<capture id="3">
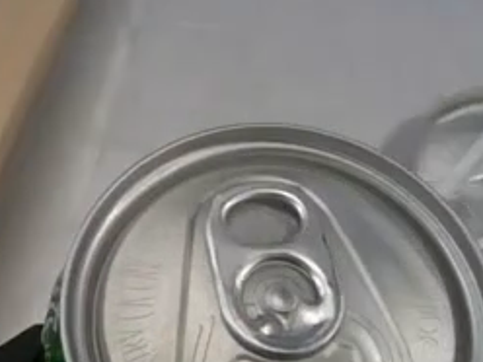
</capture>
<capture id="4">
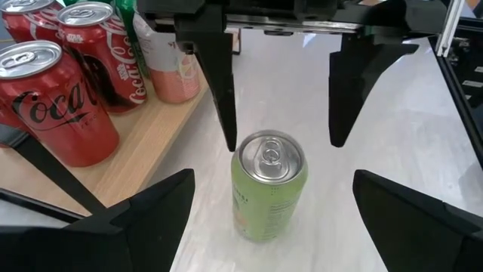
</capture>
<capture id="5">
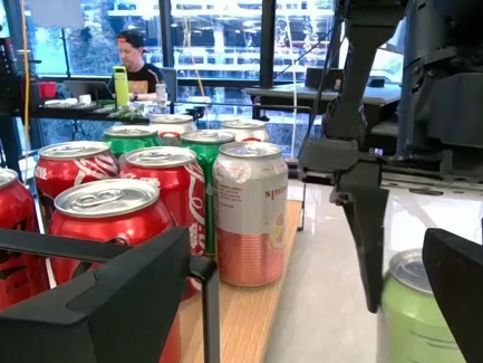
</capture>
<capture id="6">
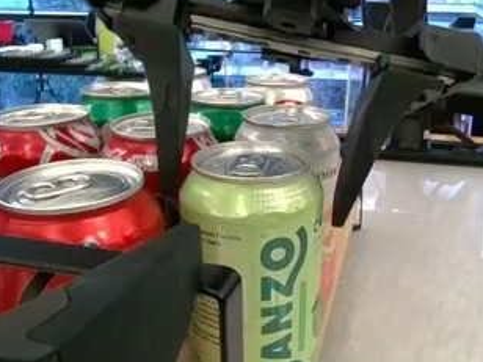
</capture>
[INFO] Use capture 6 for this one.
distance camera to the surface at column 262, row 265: 21.3cm.
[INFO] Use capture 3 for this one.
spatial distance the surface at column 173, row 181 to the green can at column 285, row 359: 2.8cm.
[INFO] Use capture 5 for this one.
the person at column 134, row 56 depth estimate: 274.6cm.
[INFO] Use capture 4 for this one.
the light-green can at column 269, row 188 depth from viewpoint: 18.0cm.
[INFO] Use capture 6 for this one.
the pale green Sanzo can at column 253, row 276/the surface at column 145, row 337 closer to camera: The surface at column 145, row 337.
